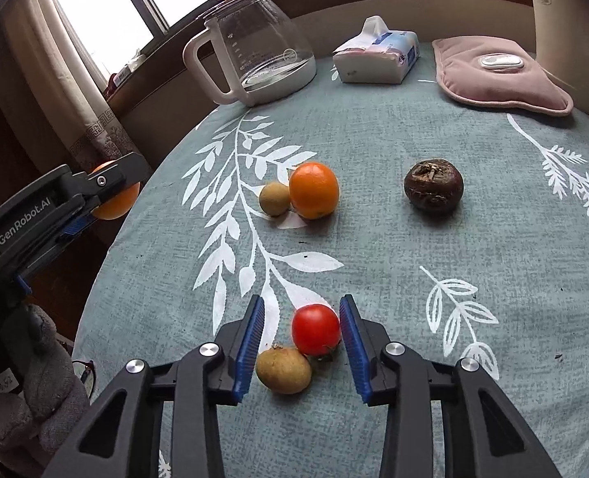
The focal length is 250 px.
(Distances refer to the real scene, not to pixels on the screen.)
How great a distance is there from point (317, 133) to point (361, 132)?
0.156 feet

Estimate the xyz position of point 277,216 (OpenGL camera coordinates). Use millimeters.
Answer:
(-14, 18, -202)

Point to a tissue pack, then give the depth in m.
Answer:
(378, 59), 0.239 m

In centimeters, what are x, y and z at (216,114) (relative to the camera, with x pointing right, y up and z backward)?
(-14.1, 22.6, -40.3)

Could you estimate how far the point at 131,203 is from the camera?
0.130 metres

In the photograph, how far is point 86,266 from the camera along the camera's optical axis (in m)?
1.185

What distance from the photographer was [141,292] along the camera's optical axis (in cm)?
21.5

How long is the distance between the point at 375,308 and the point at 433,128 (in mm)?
167

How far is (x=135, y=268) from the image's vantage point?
9.38 inches

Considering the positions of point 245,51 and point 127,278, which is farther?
point 245,51

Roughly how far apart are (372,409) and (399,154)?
0.184 metres

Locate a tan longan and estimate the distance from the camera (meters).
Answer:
[284, 370], 0.108 meters

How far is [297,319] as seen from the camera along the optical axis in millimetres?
122

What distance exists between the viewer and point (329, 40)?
406 mm

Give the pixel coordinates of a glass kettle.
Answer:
(257,53)

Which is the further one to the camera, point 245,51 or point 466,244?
point 245,51

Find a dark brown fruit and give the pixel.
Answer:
[433, 192]

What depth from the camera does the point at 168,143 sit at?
0.801 meters

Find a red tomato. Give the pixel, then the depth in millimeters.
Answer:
(316, 329), 115 millimeters

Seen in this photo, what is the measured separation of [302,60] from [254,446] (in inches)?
17.96

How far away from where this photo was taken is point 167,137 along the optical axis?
778mm

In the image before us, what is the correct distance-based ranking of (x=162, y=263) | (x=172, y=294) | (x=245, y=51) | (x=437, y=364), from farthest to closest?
(x=245, y=51) → (x=162, y=263) → (x=172, y=294) → (x=437, y=364)
